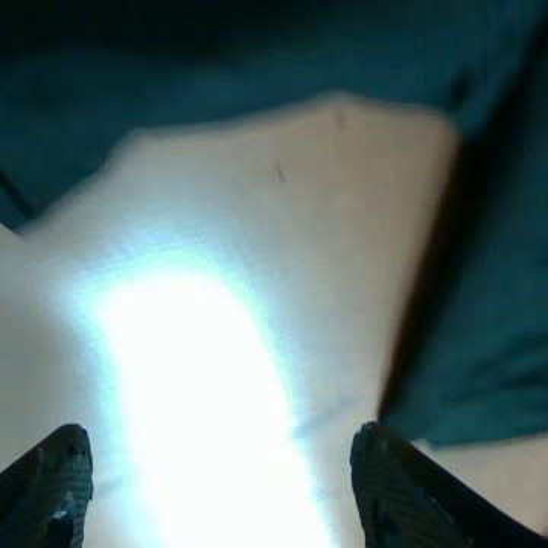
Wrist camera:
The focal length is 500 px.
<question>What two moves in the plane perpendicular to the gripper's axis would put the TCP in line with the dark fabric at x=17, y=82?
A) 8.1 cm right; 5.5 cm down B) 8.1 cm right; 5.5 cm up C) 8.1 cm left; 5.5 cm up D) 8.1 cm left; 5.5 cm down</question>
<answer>C</answer>
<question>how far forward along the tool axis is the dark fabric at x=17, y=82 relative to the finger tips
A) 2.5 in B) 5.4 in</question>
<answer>B</answer>
